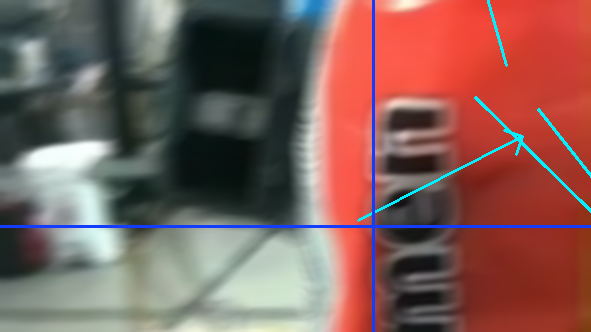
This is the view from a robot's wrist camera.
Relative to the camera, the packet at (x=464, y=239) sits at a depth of 72 millimetres.
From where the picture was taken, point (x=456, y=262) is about 72 millimetres away.
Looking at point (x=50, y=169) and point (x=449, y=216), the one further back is point (x=50, y=169).
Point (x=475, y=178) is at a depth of 71 millimetres.
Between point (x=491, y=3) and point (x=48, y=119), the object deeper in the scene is point (x=48, y=119).
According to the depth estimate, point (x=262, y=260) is 3576 millimetres from the camera.
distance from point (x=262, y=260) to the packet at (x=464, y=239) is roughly 3538 millimetres
